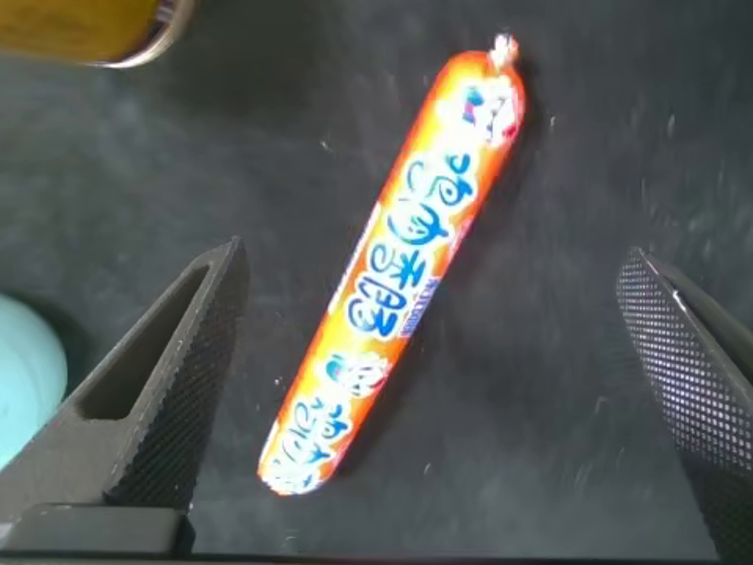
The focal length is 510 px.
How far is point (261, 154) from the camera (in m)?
0.17
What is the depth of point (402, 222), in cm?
14.8
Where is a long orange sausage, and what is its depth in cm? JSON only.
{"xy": [452, 156], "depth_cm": 13.9}
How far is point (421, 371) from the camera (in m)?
0.19
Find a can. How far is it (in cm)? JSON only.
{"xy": [93, 32], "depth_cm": 13.4}
